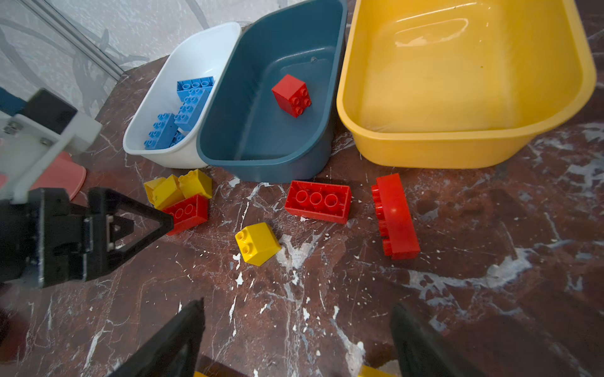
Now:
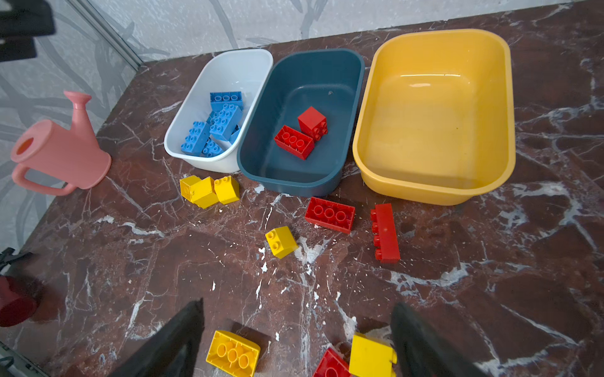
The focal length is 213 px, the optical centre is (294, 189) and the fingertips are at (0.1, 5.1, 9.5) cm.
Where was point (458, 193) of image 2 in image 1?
[498, 136]
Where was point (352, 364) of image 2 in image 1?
out of view
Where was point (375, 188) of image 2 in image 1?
[375, 157]
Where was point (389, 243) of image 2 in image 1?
[401, 229]
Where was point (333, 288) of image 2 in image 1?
[329, 302]
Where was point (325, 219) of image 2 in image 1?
[311, 207]
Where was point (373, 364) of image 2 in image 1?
out of view
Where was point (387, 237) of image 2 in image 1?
[397, 222]
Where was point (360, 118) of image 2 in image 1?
[345, 66]
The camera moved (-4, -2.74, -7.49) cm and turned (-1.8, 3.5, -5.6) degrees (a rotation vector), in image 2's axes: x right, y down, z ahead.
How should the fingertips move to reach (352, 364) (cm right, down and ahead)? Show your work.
Match in image 1: out of view, so can't triangulate
Depth ≈ 21.4 cm
Right of the camera ≈ 5.9 cm
Down from the camera ≈ 16.5 cm
Offset = (right, down, depth) − fingertips = (5.9, 16.5, 21.4) − (0.1, 5.1, 9.5) = (5.8, 11.4, 11.9) cm
Between the fingers? no
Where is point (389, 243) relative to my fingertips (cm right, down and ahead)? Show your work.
Match in image 1: (401, 229)
Lens distortion: small, but non-square pixels can throw off triangulation
Depth ≈ 25.0 cm
Right of the camera ≈ 11.2 cm
Down from the camera ≈ 5.9 cm
Offset = (right, down, depth) − fingertips = (11.2, 5.9, 25.0) − (0.1, 5.1, 9.5) = (11.1, 0.8, 15.5) cm
Between the fingers? no
